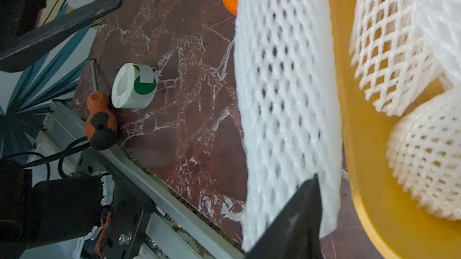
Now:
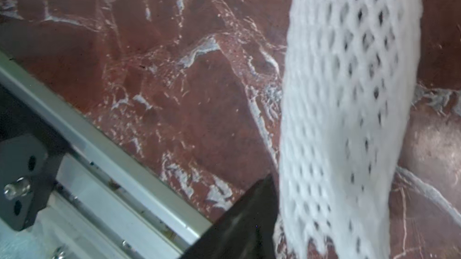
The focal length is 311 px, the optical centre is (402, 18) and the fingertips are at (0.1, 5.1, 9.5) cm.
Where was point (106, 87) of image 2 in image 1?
[177, 159]
